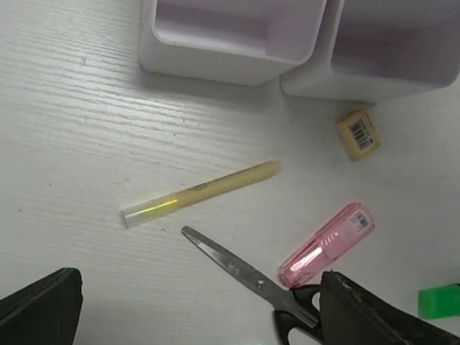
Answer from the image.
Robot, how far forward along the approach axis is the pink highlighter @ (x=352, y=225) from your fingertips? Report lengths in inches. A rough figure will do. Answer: Still 6 inches.
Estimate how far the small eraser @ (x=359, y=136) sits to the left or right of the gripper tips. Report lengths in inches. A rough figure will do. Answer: 4 inches right, more or less.
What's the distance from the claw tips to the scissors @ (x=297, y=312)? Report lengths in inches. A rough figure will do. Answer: 9 inches away.
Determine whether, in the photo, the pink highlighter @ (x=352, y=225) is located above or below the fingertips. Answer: The pink highlighter @ (x=352, y=225) appears above the fingertips in the photo.
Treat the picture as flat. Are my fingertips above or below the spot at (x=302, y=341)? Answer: The fingertips appear above the spot at (x=302, y=341) in the picture.
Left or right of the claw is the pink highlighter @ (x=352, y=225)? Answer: Right, judging by the image.
